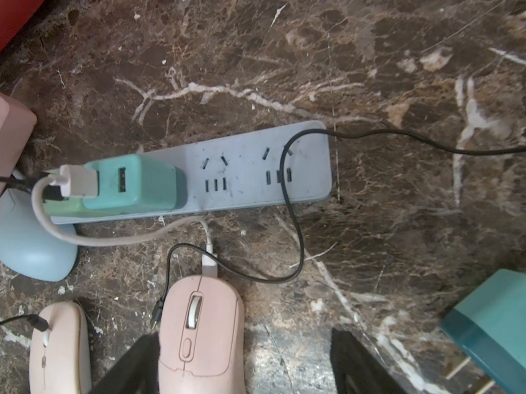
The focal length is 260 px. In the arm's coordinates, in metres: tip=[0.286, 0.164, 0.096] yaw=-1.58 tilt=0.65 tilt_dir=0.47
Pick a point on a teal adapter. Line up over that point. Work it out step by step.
Teal adapter: pixel (136, 180)
Spot straight below the gripper: (288, 293)
Gap right in the image ≈ -0.064 m
Gap up in the image ≈ 0.064 m
Image right, in the arm's axes = (cos(yaw), sin(yaw)) = (cos(-1.58), sin(-1.58)) = (-0.009, -1.000)
Image up, in the arm's axes = (-sin(yaw), cos(yaw)) = (1.000, -0.009)
Move = gap right * image right + gap up * image up = -0.064 * (-0.009, -1.000) + 0.064 * (1.000, -0.009) = (0.065, 0.063) m
New position = tip + move = (0.286, 0.164) + (0.065, 0.063) = (0.351, 0.227) m
Length of the move = sqrt(0.065^2 + 0.063^2) = 0.091 m
Already lined up (within 0.02 m)? 0.091 >= 0.02, so no
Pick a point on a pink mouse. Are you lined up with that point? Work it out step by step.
Pink mouse: pixel (202, 388)
Spot straight below the gripper: (288, 293)
Gap right in the image ≈ -0.048 m
Gap up in the image ≈ -0.049 m
Image right, in the arm's axes = (cos(yaw), sin(yaw)) = (cos(-1.58), sin(-1.58)) = (-0.009, -1.000)
Image up, in the arm's axes = (-sin(yaw), cos(yaw)) = (1.000, -0.009)
Move = gap right * image right + gap up * image up = -0.048 * (-0.009, -1.000) + (-0.049) * (1.000, -0.009) = (-0.049, 0.048) m
New position = tip + move = (0.286, 0.164) + (-0.049, 0.048) = (0.237, 0.212) m
Length of the move = sqrt((-0.049)^2 + 0.048^2) = 0.069 m
Lined up (within 0.02 m)? 0.069 >= 0.02, so no
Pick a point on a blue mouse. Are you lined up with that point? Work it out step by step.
Blue mouse: pixel (27, 249)
Spot straight below the gripper: (288, 293)
Gap right in the image ≈ -0.217 m
Gap up in the image ≈ 0.024 m
Image right, in the arm's axes = (cos(yaw), sin(yaw)) = (cos(-1.58), sin(-1.58)) = (-0.009, -1.000)
Image up, in the arm's axes = (-sin(yaw), cos(yaw)) = (1.000, -0.009)
Move = gap right * image right + gap up * image up = -0.217 * (-0.009, -1.000) + 0.024 * (1.000, -0.009) = (0.026, 0.217) m
New position = tip + move = (0.286, 0.164) + (0.026, 0.217) = (0.312, 0.381) m
Length of the move = sqrt(0.026^2 + 0.217^2) = 0.219 m
Lined up (within 0.02 m)? 0.219 >= 0.02, so no
